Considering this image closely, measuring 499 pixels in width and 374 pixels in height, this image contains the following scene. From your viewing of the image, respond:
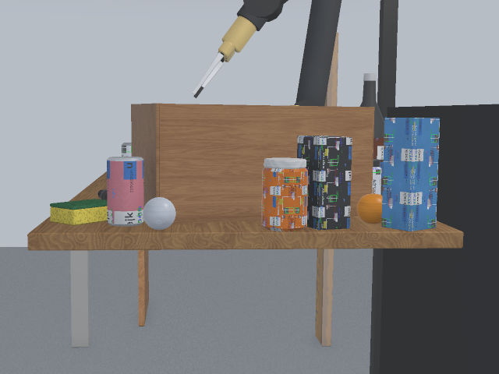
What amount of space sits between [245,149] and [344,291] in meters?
3.308

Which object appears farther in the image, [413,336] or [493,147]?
[413,336]

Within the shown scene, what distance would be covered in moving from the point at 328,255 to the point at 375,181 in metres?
1.876

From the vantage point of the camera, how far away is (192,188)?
1.355 m

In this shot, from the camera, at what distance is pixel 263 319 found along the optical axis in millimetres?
3901

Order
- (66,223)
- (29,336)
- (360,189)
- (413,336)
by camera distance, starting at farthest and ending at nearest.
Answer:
(29,336)
(413,336)
(360,189)
(66,223)

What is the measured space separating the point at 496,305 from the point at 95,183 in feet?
3.699

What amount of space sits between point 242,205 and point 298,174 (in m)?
0.168

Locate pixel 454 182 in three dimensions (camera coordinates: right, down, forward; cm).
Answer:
(58.0, -1.2, 208.0)

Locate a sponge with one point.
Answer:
(79, 212)

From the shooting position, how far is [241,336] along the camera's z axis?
359.7 centimetres

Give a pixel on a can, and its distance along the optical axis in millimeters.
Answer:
[125,191], 1305 millimeters

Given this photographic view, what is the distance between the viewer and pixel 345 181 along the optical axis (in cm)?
130.9

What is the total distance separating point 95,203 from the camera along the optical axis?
135.9cm

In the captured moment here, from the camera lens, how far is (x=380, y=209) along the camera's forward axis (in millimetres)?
1351

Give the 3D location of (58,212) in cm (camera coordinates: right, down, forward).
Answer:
(-34.7, 4.6, 133.9)

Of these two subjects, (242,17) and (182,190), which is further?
(242,17)

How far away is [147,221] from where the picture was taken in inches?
49.75

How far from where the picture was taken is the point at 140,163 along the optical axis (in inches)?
51.93
